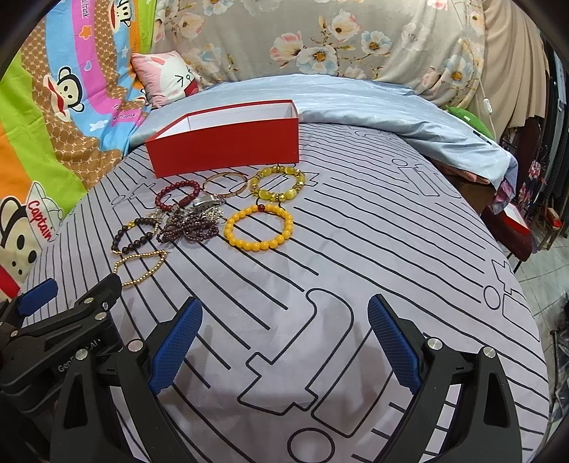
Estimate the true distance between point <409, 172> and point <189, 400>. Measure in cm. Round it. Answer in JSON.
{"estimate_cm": 36}
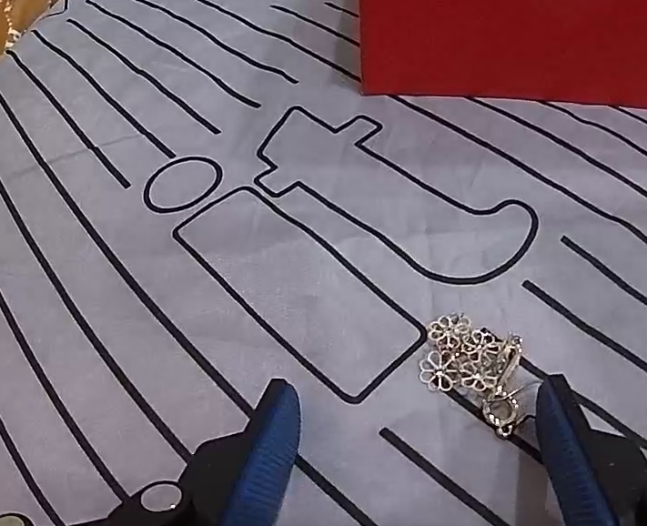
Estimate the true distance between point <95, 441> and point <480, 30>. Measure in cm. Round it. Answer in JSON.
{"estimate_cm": 17}
